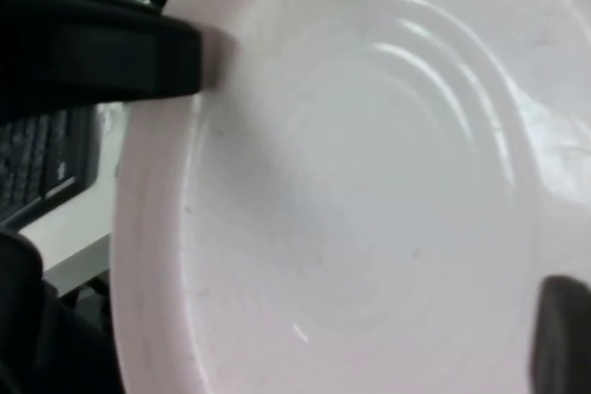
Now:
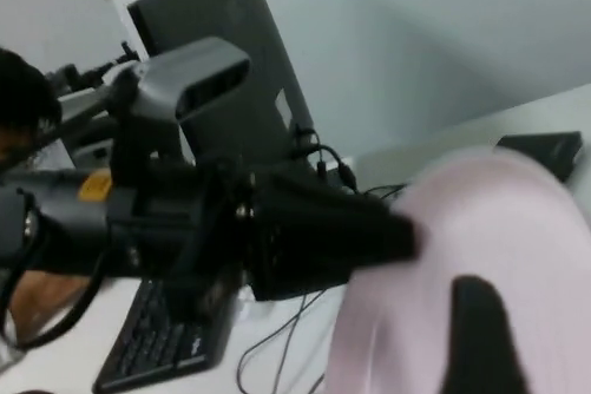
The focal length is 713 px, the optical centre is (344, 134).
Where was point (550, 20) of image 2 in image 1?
out of view
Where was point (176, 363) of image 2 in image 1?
[44, 195]
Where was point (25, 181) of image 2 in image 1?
moved
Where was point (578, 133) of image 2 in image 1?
out of view
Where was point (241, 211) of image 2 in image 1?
out of view
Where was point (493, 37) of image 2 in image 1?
out of view
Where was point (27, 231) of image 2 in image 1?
moved
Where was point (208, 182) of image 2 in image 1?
moved
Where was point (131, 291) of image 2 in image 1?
out of view
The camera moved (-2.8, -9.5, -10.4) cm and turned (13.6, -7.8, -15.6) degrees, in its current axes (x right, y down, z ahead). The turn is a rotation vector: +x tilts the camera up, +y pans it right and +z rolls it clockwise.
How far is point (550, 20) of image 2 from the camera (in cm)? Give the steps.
Same point in image 1: out of view, so can't triangulate
Depth by eye ≈ 116.9 cm
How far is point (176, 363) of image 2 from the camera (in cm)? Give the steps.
Same point in image 1: (44, 195)
Lens distortion: small
Corrected for the turn = (44, 195) rotated by (-13.6, 7.8, 15.6) degrees = (116, 292)
Shift in y = 292 - 363 = -71 px
Pixels from centre = 292 - 134 = 158 px
Depth = (focal length × move down - pixels from centre × move ahead) / shift = (713 × (-9.5) - 158 × (-10.4)) / (-71) = (-6773.5 - (-1643.2)) / (-71) = -5130.3 / (-71) = 72.3 cm
